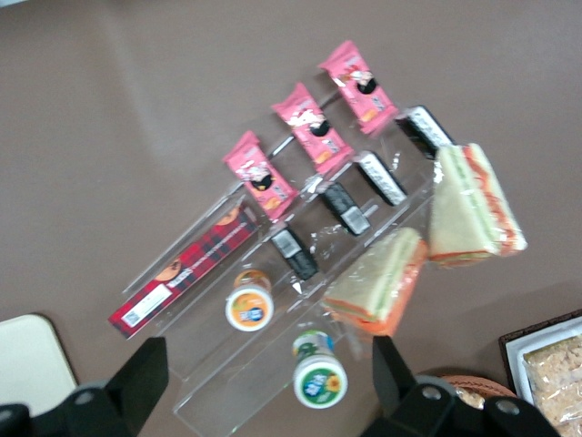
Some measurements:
(1) Left/right offset of the sandwich with respect to the end effector?
Solution: Right by 9.6 cm
(2) If we only count the gripper's forward direction, how far is the sandwich from the fingertips?
Solution: Roughly 21.4 cm
